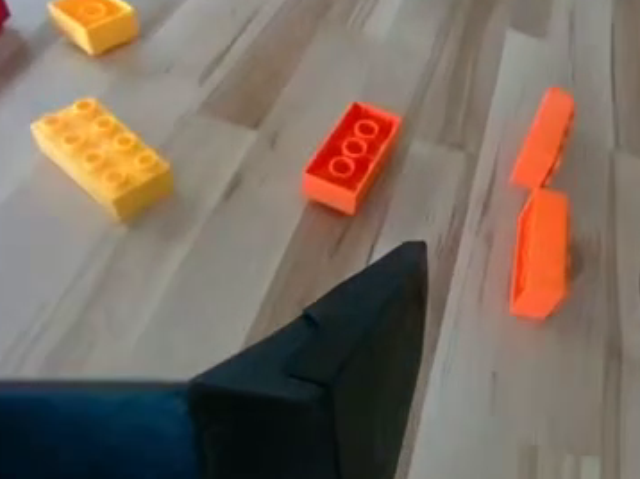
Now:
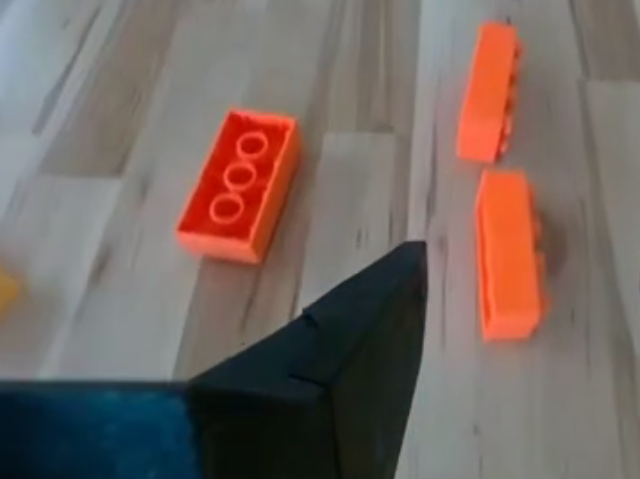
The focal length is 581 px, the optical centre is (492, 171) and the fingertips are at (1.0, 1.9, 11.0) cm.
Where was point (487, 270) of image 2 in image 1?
[522, 262]
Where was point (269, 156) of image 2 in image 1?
[376, 140]
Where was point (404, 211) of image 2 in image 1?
[465, 207]
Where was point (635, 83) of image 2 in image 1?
out of view
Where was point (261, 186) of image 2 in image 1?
[369, 158]
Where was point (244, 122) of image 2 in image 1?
[362, 111]
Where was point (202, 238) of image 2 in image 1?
[322, 182]
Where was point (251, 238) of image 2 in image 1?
[356, 191]
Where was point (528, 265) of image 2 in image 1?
[557, 262]
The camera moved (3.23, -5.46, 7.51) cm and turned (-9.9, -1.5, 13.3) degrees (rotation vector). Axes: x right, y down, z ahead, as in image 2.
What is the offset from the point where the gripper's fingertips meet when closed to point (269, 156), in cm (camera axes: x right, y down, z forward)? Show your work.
Same point in image 1: (376, 140)
Lens distortion: small
Without the rotation = (376, 140) rotated by (9.9, 1.5, -13.3) degrees = (374, 65)
Disparity in x = 374 − 269 = 105 px
Pixels from centre = 374 − 492 = -118 px
Depth = (focal length × move right − pixels from centre × move ahead) ÷ disparity = (581 × 3.23 − (-118) × 7.51) ÷ 105 = (1876.63 − (-886.18)) ÷ 105 = 2762.81 ÷ 105 = 26.3 cm
Right of the camera = (x − centre x) × depth ÷ focal length = (269 − 492) × 26.3 ÷ 581 = -10.1 cm
Down from the camera = (y − centre y) × depth ÷ focal length = (156 − 171) × 26.3 ÷ 581 = -0.7 cm
From the fingertips = (right, down, depth) − fingertips = (-10.1, -0.7, 26.3) − (1.0, 1.9, 11.0) = (-11.1, -2.6, 15.3) cm
Would the fingertips close on that exact spot? no
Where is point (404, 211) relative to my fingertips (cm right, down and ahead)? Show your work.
Same point in image 1: (465, 207)
Lens distortion: small
Without the rotation = (465, 207) rotated by (9.9, 1.5, -13.3) degrees = (477, 111)
Disparity in y = 111 − 211 = -100 px
Pixels from centre = 111 − 171 = -60 px
Depth = (focal length × move down − pixels from centre × move ahead) ÷ disparity = (581 × (-5.46) − (-60) × 7.51) ÷ (-100) = (-3172.26 − (-450.6)) ÷ (-100) = -2721.66 ÷ (-100) = 27.2 cm
Right of the camera = (x − centre x) × depth ÷ focal length = (404 − 492) × 27.2 ÷ 581 = -4.1 cm
Down from the camera = (y − centre y) × depth ÷ focal length = (211 − 171) × 27.2 ÷ 581 = 1.9 cm
From the fingertips = (right, down, depth) − fingertips = (-4.1, 1.9, 27.2) − (1.0, 1.9, 11.0) = (-5.1, 0.0, 16.2) cm
Would the fingertips close on that exact spot? no
